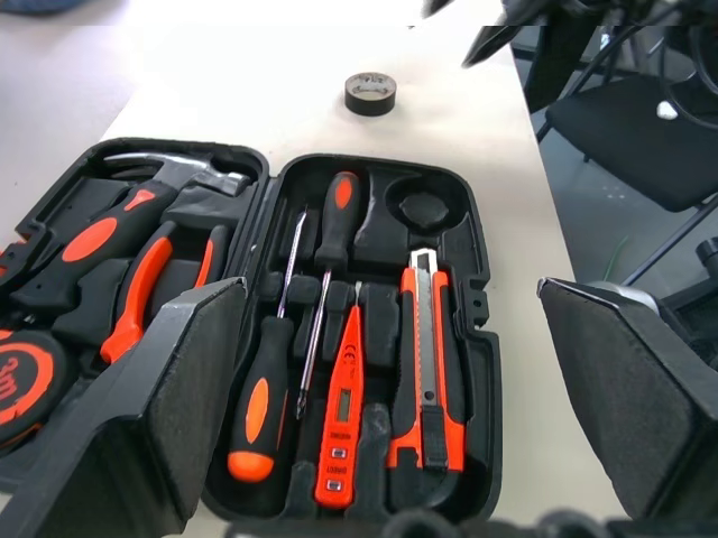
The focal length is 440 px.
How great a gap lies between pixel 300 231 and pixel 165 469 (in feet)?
0.780

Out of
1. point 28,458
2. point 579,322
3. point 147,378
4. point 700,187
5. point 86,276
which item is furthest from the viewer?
point 700,187

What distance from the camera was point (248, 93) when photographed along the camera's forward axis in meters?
0.424

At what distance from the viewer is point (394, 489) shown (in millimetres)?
202

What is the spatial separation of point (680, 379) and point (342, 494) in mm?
165

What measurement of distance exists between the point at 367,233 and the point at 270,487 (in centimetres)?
15.8

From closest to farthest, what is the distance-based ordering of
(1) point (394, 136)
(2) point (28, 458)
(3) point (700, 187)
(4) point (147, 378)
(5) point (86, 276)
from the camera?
(4) point (147, 378) → (2) point (28, 458) → (5) point (86, 276) → (1) point (394, 136) → (3) point (700, 187)

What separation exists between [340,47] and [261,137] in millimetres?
177

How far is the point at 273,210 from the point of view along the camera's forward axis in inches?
11.47

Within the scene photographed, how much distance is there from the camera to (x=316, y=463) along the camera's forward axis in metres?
0.207

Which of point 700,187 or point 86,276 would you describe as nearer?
point 86,276

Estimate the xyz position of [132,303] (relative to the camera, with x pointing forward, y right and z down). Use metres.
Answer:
(0.245, -0.126, 0.018)

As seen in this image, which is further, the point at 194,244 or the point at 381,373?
the point at 194,244

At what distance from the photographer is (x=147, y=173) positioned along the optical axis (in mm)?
324

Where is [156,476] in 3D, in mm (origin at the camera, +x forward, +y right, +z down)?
(63, -29, 30)

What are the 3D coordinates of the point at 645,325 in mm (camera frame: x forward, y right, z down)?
(69, 45, 9)

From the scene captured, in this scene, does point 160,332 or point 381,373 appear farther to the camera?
point 381,373

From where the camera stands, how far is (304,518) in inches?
7.38

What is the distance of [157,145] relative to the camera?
33.0cm

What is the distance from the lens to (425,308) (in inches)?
10.14

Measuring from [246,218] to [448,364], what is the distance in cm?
15.6

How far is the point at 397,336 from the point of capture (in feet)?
0.813

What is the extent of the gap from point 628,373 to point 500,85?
46.2 centimetres
